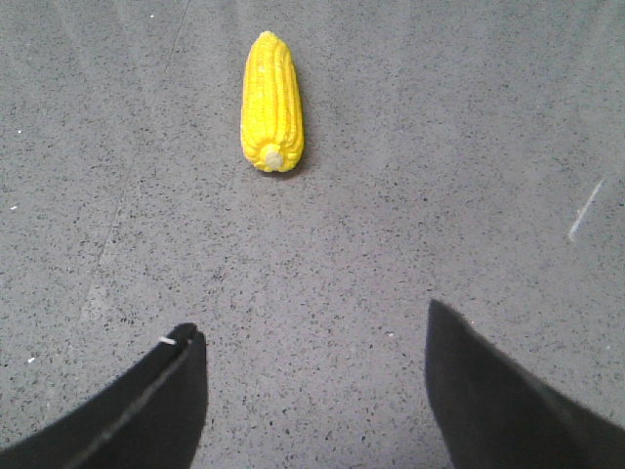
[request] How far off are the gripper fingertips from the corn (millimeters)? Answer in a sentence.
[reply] The gap between the jaw tips and the corn is about 293 mm.
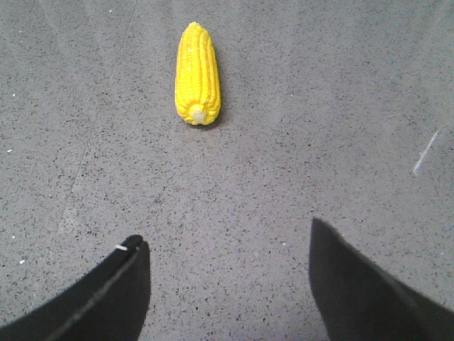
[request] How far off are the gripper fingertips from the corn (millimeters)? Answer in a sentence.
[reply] The gap between the jaw tips and the corn is about 293 mm.
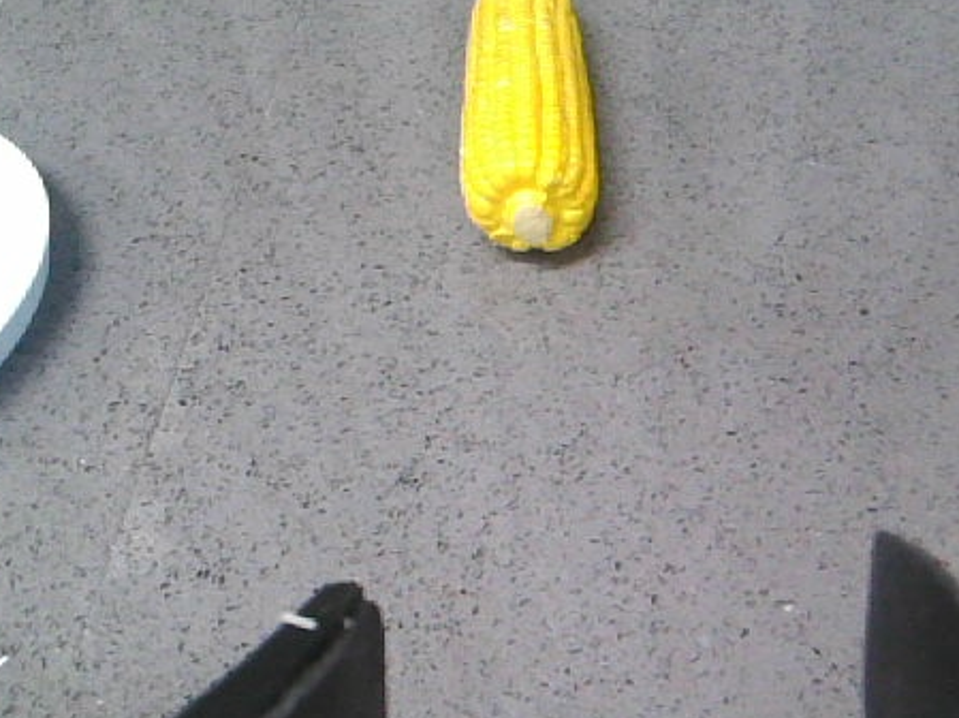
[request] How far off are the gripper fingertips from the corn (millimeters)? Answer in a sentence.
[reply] The gap between the jaw tips and the corn is about 294 mm.
